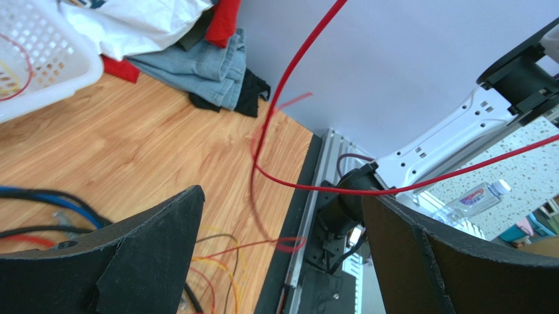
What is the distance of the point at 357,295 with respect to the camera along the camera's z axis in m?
0.457

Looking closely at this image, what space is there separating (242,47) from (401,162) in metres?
0.451

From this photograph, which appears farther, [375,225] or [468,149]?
[468,149]

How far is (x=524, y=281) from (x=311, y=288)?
41.0 centimetres

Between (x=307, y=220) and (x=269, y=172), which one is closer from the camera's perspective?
(x=307, y=220)

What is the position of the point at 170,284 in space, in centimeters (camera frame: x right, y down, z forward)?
(-4.3, 4.8, 10.7)

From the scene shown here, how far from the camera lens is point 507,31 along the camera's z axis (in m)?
0.539

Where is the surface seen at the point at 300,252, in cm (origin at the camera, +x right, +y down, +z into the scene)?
(2.7, 14.8, 45.1)

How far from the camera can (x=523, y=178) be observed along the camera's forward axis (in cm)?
106.0

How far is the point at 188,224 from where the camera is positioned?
126 millimetres

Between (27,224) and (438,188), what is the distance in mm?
951

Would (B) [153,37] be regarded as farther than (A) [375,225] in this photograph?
Yes

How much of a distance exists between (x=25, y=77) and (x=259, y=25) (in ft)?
1.423

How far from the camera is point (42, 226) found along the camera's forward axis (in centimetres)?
28.9

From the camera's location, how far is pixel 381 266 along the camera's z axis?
11.9 cm

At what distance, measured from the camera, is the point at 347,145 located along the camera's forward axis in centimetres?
75.9

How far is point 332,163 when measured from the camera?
26.29 inches
